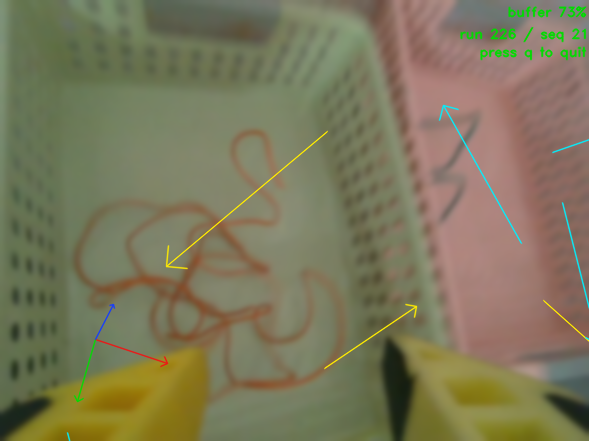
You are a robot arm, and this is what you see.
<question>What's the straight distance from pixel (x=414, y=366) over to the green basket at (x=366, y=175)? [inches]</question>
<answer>approximately 7.7 inches</answer>
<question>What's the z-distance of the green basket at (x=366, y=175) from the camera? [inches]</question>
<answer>approximately 10.1 inches</answer>
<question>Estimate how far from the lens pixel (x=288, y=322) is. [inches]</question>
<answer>approximately 10.0 inches</answer>
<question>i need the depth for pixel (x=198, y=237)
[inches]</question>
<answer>approximately 9.7 inches</answer>
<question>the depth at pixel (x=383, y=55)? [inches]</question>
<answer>approximately 10.8 inches</answer>
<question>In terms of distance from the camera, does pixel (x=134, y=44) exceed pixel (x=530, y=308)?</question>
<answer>no</answer>
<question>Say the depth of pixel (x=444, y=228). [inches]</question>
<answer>approximately 12.8 inches</answer>
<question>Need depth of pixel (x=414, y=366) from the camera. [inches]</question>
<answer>approximately 2.9 inches</answer>
